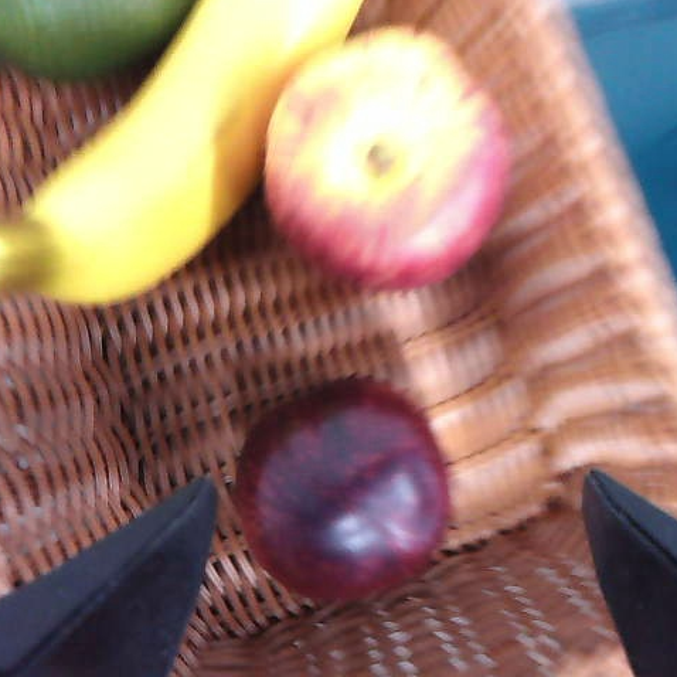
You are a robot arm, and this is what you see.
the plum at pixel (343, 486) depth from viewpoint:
15.4 cm.
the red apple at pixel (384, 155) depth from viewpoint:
16.3 cm.
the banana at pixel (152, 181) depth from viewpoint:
16.8 cm.
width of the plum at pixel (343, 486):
5.5 cm.
